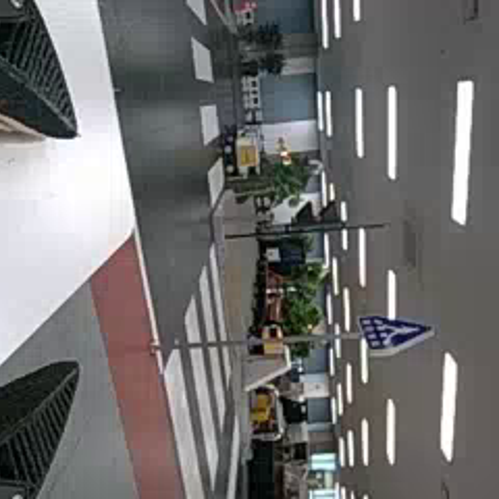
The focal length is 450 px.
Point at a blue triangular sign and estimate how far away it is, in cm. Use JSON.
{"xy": [391, 335], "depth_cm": 310.1}
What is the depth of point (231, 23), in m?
12.347
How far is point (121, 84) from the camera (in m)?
3.215
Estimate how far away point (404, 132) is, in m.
5.834
